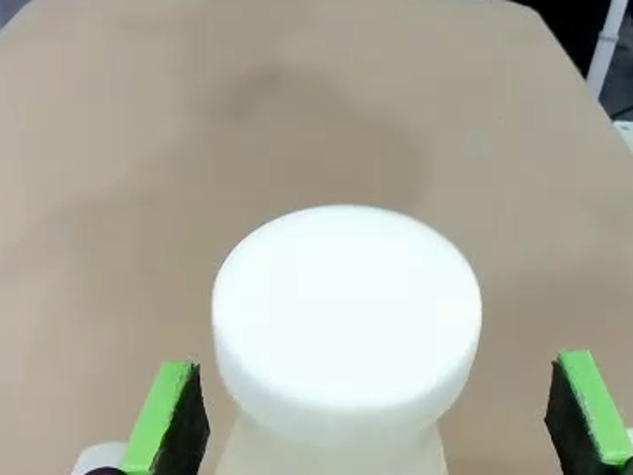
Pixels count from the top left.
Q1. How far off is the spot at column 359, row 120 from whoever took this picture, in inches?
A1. 18.6 in

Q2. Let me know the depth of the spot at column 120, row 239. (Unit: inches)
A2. 14.7 in

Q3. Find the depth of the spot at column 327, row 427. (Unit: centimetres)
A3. 10.3 cm

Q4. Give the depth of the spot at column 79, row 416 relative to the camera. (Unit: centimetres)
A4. 28.2 cm

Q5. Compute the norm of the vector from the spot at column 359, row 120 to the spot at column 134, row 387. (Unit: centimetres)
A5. 26.8 cm

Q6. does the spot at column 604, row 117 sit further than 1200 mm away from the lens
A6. No

